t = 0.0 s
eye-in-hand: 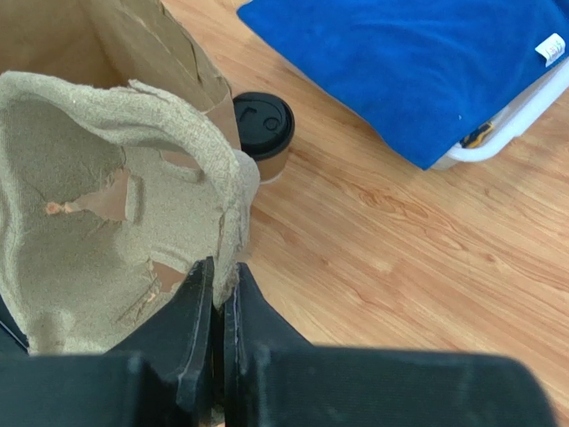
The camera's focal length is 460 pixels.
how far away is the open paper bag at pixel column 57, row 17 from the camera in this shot Looks like 42.4 cm.
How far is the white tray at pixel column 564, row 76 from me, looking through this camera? Estimated at 52.3 cm.
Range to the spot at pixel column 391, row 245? 56.2 cm.
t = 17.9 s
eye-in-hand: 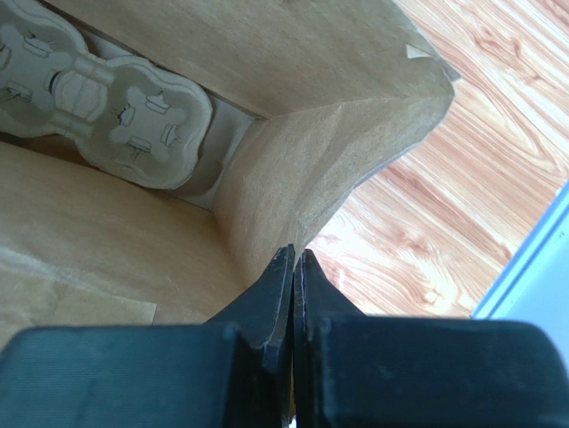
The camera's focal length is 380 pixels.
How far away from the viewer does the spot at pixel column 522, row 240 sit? About 43.1 cm.
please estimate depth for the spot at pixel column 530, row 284 46.4 cm.
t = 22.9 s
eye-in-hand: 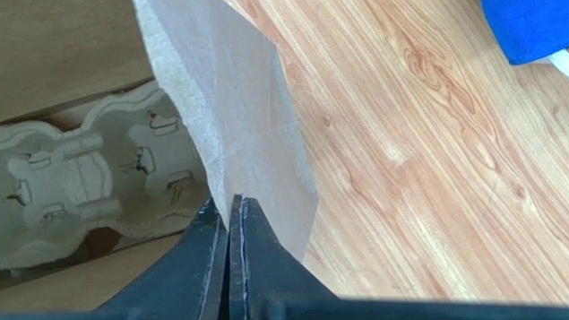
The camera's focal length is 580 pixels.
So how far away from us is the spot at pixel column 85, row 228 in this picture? I'd say 42.5 cm.
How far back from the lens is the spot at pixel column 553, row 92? Roughly 54.6 cm from the viewpoint.
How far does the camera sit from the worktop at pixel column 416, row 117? 52.1 cm.
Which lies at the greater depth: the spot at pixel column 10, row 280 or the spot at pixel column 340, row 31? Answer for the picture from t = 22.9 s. It's the spot at pixel column 340, row 31.
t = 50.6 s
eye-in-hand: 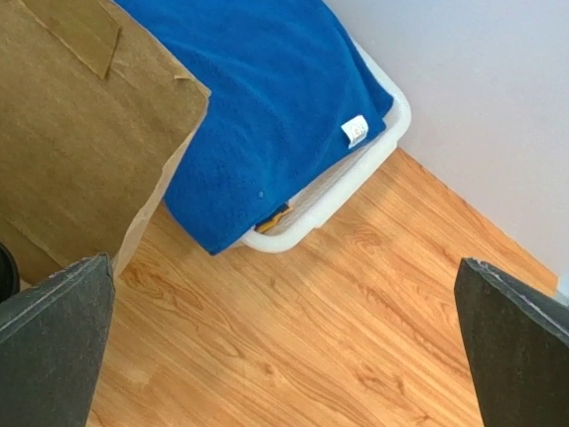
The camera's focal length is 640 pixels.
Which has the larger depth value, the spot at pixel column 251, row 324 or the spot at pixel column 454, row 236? The spot at pixel column 454, row 236 lies farther out.
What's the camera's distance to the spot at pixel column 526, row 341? The depth is 10.7 cm.
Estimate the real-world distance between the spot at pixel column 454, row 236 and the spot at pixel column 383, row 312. The distance is about 15.4 cm.
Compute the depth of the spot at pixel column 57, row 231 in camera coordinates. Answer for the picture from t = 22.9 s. Around 42.1 cm.
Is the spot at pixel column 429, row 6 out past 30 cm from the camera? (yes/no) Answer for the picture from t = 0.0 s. yes
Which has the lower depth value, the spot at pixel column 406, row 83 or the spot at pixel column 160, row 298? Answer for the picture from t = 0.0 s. The spot at pixel column 160, row 298 sits closer.
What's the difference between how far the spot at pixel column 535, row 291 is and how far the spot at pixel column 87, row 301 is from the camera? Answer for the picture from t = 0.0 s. Approximately 37.8 cm.
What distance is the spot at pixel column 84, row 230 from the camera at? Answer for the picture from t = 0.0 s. Depth: 15.9 cm.
